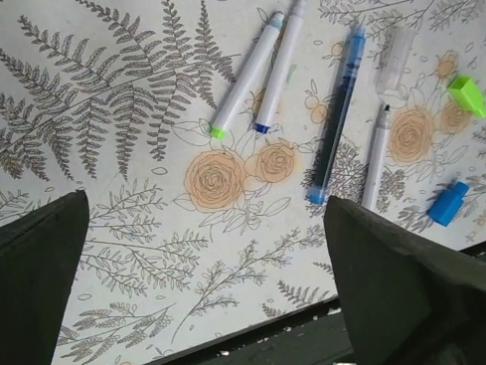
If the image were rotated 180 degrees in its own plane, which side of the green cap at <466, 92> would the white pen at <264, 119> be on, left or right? Right.
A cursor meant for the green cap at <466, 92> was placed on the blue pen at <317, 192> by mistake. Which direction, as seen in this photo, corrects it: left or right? Right.
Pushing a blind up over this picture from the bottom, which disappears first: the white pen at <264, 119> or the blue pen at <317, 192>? The blue pen.
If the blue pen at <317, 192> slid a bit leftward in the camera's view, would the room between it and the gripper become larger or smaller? Smaller.
